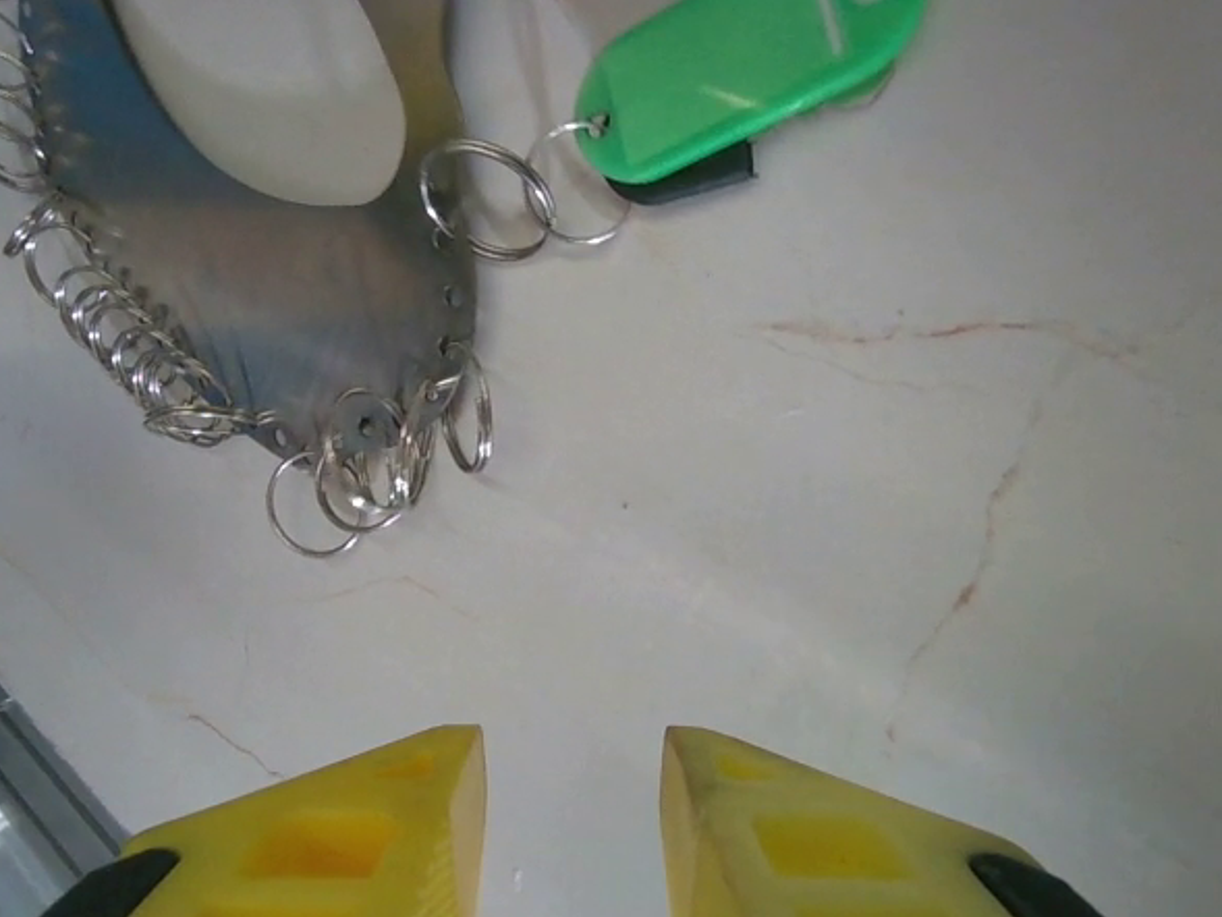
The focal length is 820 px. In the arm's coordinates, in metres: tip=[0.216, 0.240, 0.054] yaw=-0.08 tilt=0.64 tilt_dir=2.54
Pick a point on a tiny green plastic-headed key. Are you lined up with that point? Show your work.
Tiny green plastic-headed key: at (747, 52)
Spot straight below the gripper: (714, 654)
Offset right in the picture ≈ 0.005 m
Offset up in the picture ≈ 0.086 m
Picture right, in the arm's axes = (cos(yaw), sin(yaw)) = (cos(-0.08), sin(-0.08)) = (0.997, -0.080)
Picture up, in the arm's axes = (-sin(yaw), cos(yaw)) = (0.080, 0.997)
Move = offset right * picture right + offset up * picture up = 0.005 * (0.997, -0.080) + 0.086 * (0.080, 0.997) = (0.012, 0.085) m
New position = tip + move = (0.216, 0.240) + (0.012, 0.085) = (0.228, 0.325) m
Distance to move = sqrt(0.012^2 + 0.085^2) = 0.086 m
Lined up (within 0.02 m)? 0.086 >= 0.02, so no
